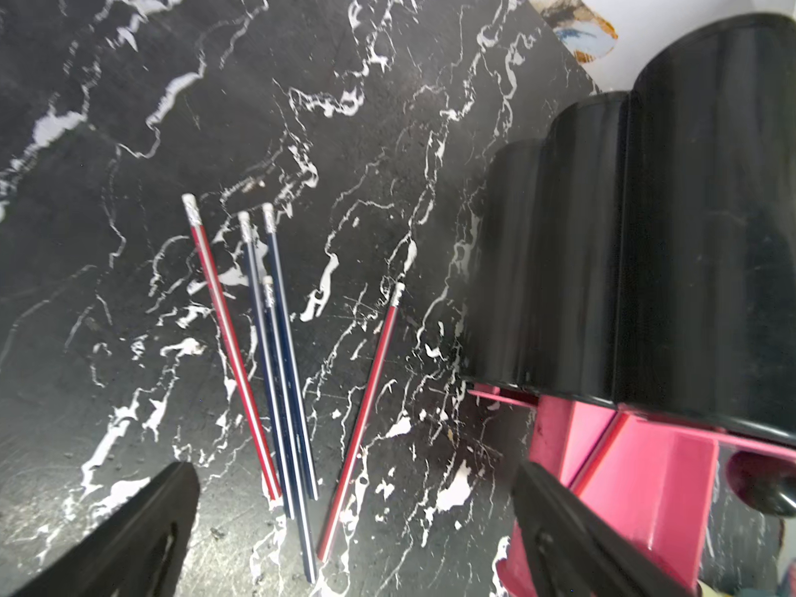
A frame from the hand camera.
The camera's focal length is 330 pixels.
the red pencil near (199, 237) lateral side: left
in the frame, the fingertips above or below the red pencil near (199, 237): below
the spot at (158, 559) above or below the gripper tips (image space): below
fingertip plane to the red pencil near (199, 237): 5.4 inches
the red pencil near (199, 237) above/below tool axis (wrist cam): up 0.9 inches
